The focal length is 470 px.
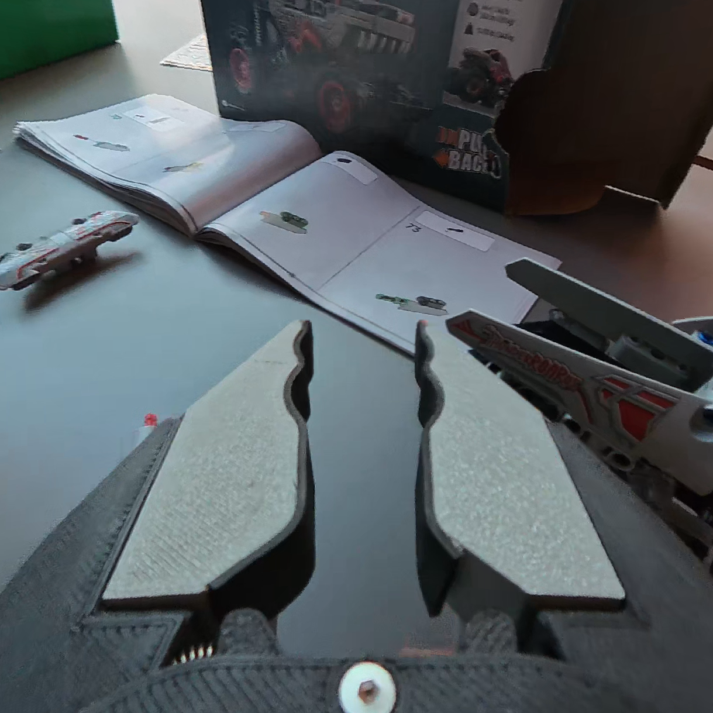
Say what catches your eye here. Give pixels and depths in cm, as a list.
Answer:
- open instruction booklet [290, 210]: 29.6 cm

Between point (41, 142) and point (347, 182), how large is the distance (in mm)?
228

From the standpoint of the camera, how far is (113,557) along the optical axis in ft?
0.22

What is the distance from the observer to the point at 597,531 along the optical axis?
0.07 metres

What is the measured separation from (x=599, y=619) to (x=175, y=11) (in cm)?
75.9

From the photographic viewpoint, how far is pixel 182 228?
29.7cm

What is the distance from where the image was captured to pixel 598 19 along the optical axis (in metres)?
0.25

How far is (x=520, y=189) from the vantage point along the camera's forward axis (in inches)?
13.04

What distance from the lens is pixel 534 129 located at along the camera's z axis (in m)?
0.30

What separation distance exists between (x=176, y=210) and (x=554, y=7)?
233 millimetres

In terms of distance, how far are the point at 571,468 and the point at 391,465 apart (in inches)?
4.72

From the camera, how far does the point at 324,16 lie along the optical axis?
0.31 meters

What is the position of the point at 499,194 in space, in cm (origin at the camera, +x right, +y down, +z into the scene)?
(9.8, -10.9, 32.1)

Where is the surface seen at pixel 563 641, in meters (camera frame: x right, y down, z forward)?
(0.026, 0.036, 0.057)

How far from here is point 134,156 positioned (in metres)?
0.35
